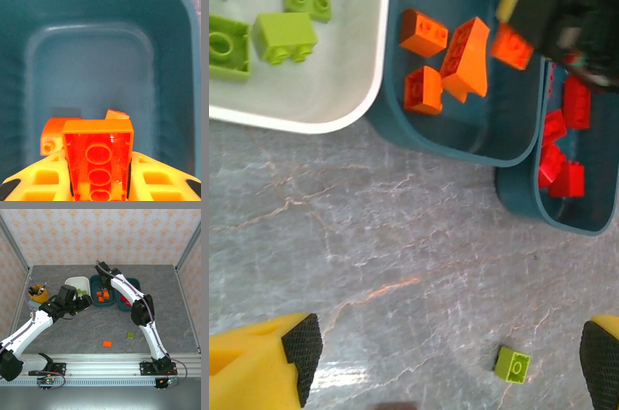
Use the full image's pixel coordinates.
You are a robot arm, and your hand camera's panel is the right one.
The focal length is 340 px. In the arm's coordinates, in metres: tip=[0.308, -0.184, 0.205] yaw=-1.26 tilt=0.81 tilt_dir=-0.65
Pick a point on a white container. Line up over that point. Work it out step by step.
White container: pixel (280, 112)
Where the gripper would land: (279, 251)
Offset right in the image: about 0.002 m
Offset up in the image: about 0.100 m
Image right, in the arm's axes = (cos(yaw), sin(yaw)) = (cos(-1.26), sin(-1.26)) = (0.306, -0.952)
Image up, in the arm's axes = (-sin(yaw), cos(yaw)) = (0.952, 0.306)
Move = offset right * image right + offset up * image up = 0.002 * (0.306, -0.952) + 0.100 * (0.952, 0.306) = (0.096, 0.029) m
Target = tip + move = (0.308, -0.184) + (0.096, 0.029) = (0.404, -0.155) m
Distance to move = sqrt(0.096^2 + 0.029^2) = 0.100 m
Lined up before moving (within 0.02 m)? 0.100 >= 0.02, so no
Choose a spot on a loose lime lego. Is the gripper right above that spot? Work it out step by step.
Loose lime lego: pixel (511, 365)
Where the gripper would land: (279, 251)
Offset right in the image: about 0.223 m
Offset up in the image: about -0.148 m
Image right, in the arm's axes = (cos(yaw), sin(yaw)) = (cos(-1.26), sin(-1.26)) = (0.306, -0.952)
Image up, in the arm's axes = (-sin(yaw), cos(yaw)) = (0.952, 0.306)
Move = offset right * image right + offset up * image up = 0.223 * (0.306, -0.952) + (-0.148) * (0.952, 0.306) = (-0.073, -0.258) m
Target = tip + move = (0.308, -0.184) + (-0.073, -0.258) = (0.235, -0.442) m
Distance to move = sqrt((-0.073)^2 + (-0.258)^2) = 0.268 m
Lined up (within 0.02 m)? 0.268 >= 0.02, so no
